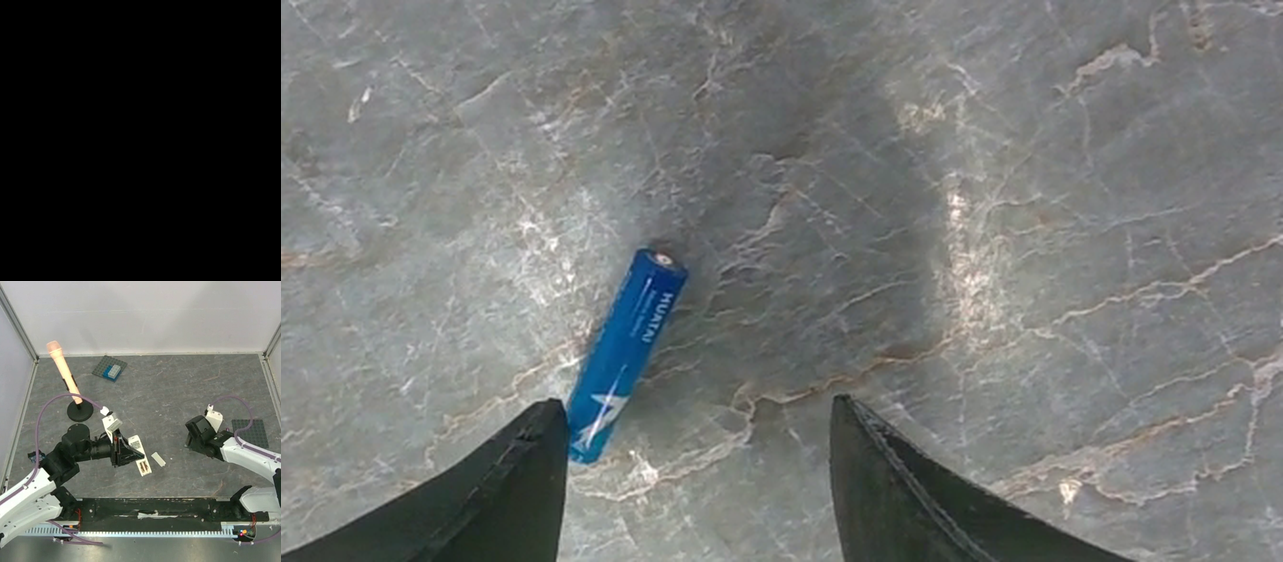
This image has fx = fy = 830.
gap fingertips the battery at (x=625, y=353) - 2 cm
